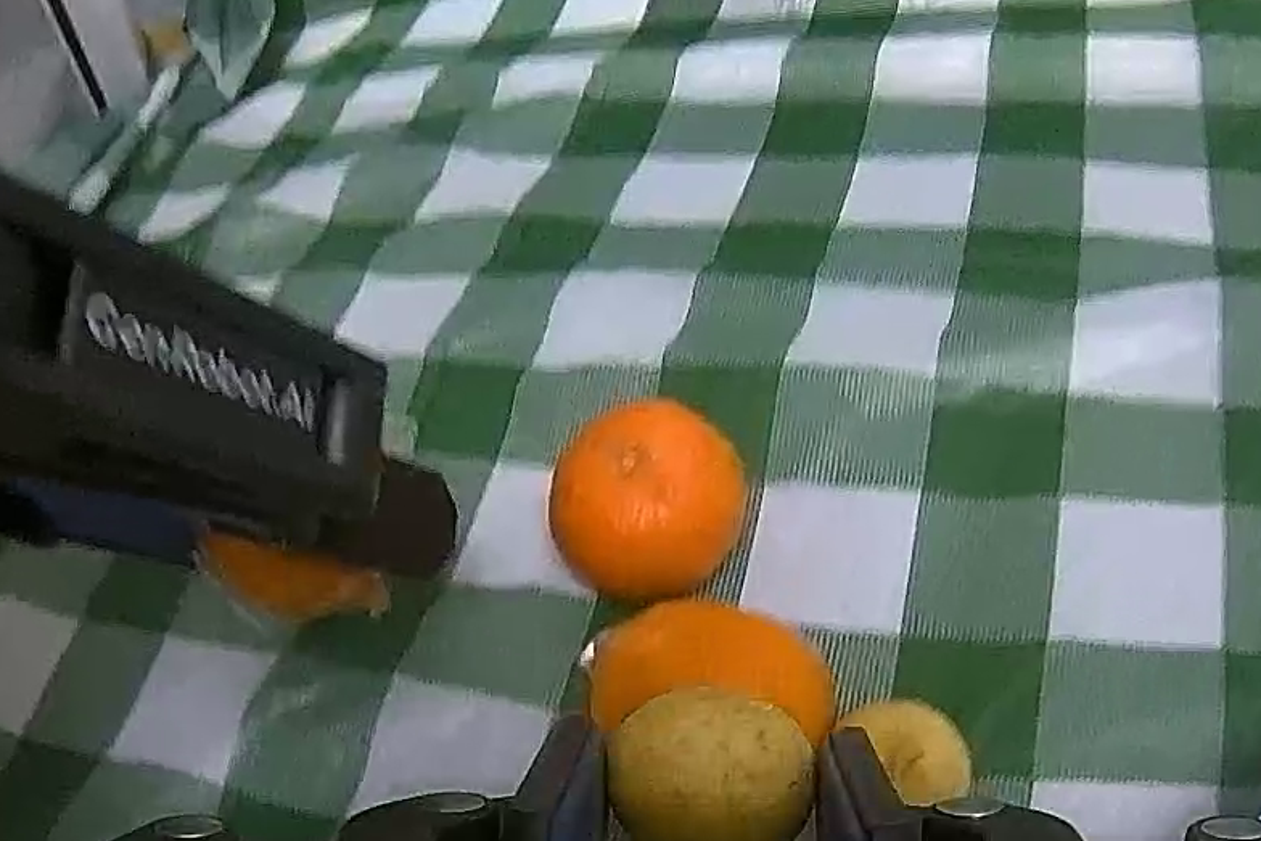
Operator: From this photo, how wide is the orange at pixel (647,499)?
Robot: 3.8 centimeters.
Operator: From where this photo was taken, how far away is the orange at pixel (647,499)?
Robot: 22.7 centimeters.
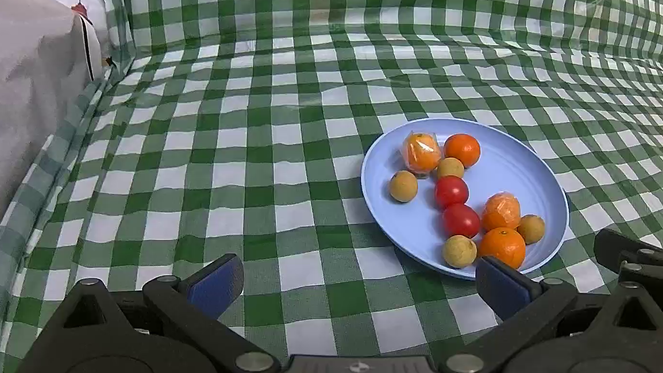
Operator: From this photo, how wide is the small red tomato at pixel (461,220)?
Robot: 3.2 centimeters.
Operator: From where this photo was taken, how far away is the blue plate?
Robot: 36.9 centimeters.
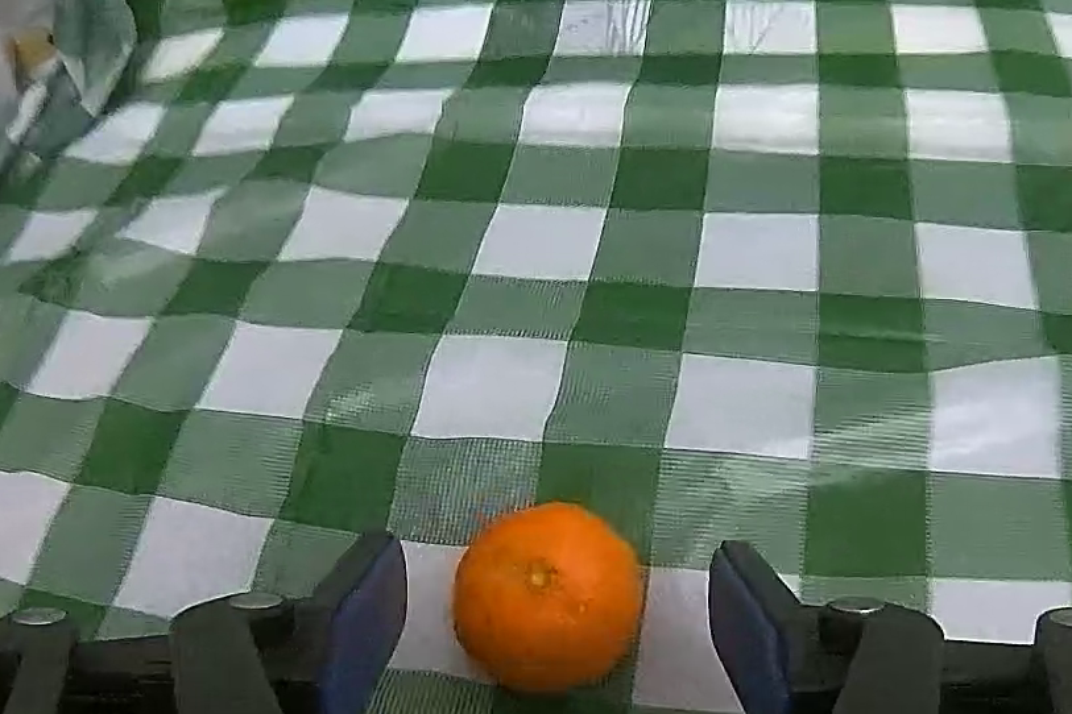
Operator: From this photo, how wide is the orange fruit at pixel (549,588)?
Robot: 3.8 centimeters.
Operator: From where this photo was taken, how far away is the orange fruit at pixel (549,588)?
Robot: 18.6 centimeters.
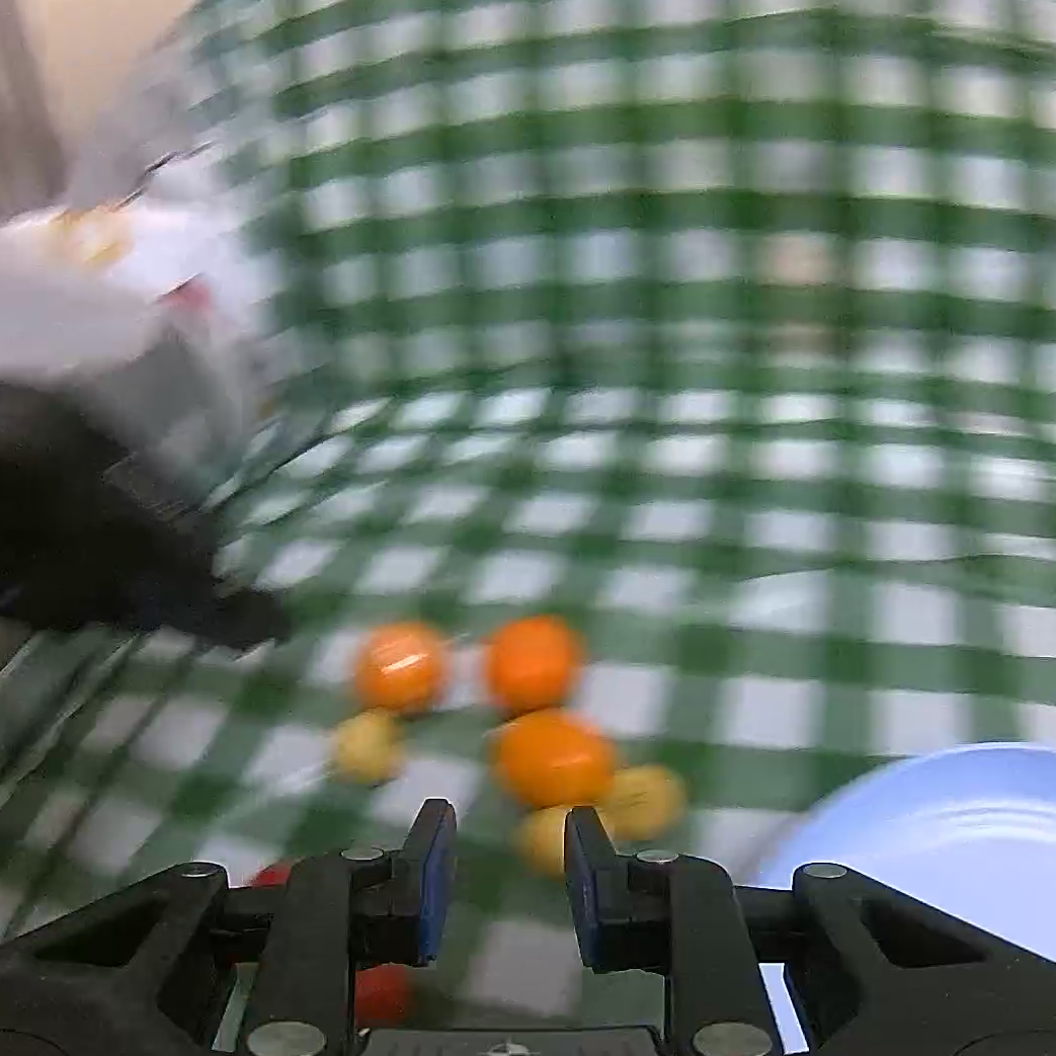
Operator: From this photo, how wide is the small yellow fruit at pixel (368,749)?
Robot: 2.7 centimeters.
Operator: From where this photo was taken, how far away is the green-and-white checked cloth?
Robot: 41.3 centimeters.
